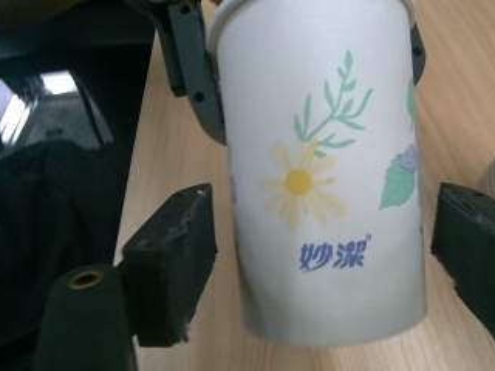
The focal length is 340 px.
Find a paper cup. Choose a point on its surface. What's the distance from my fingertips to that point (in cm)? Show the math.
Where the fingertips would meet: pixel (321, 204), depth ≈ 11.2 cm
Paper cup: pixel (313, 57), depth ≈ 9.4 cm
Forward = object depth − fingertip depth = 9.4 − 11.2 = -1.8 cm
Right of the fingertips ≈ -0.4 cm
Down from the fingertips ≈ -4.2 cm
Distance = √(forward² + right² + down²) = √((-1.8)² + (-0.4)² + (-4.2)²) = 4.6 cm
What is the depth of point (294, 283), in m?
0.10
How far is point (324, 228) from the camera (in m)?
0.10
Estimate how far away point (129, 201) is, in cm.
22.5
